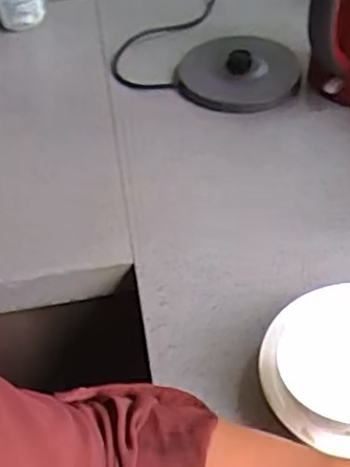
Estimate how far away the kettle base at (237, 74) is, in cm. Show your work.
Edges: (173, 74), (302, 74)
Physical size ≈ 17.6 cm
Apparent size = 302 − 173 = 129 px
Focal length ≈ 670 px
Distance = focal length × physical size ÷ apparent size = 670 × 17.6 ÷ 129 = 91.4 cm
